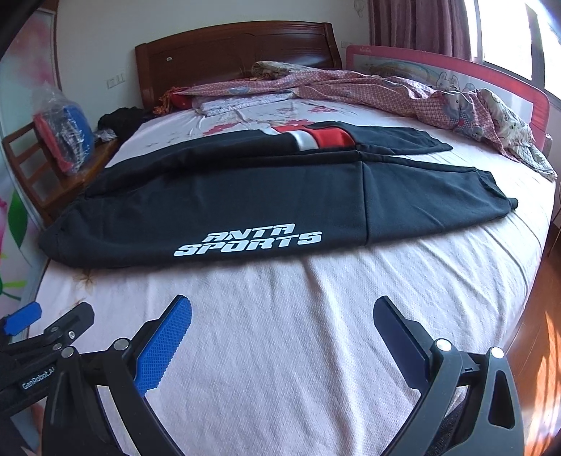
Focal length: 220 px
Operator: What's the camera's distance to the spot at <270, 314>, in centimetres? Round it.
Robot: 17 centimeters
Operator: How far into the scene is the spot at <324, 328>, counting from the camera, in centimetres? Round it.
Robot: 15 centimeters
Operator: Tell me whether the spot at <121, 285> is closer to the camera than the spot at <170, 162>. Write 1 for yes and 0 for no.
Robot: 1
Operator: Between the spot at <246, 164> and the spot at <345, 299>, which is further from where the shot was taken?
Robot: the spot at <246, 164>
